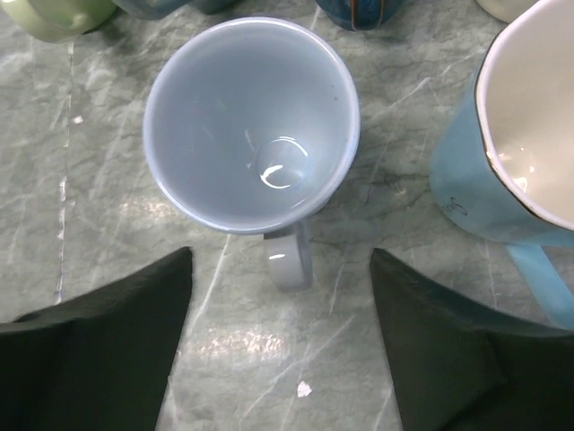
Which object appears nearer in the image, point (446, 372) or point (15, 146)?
point (446, 372)

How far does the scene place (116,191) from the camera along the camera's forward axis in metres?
0.246

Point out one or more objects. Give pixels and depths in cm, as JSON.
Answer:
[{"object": "pale mug", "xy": [252, 126], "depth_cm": 19.1}]

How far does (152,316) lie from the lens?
0.349ft

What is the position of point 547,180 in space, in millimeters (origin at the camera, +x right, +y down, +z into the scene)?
(138, -18, 190)

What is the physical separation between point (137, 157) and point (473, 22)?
23.9 centimetres

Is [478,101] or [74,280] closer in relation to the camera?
[478,101]

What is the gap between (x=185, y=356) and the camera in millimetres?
228

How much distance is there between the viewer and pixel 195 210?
0.134m

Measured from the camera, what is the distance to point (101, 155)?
251 mm

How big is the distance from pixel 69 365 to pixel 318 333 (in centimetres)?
16.6

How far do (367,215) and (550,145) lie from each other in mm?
102

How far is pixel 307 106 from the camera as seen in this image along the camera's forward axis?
0.175m

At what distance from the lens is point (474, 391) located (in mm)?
62

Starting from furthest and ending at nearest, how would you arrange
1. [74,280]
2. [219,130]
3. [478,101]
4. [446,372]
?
1. [74,280]
2. [219,130]
3. [478,101]
4. [446,372]

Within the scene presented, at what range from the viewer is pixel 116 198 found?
246 mm

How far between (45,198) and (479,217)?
0.920ft

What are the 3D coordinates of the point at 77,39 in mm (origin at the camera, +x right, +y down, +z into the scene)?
(-163, -131, 263)
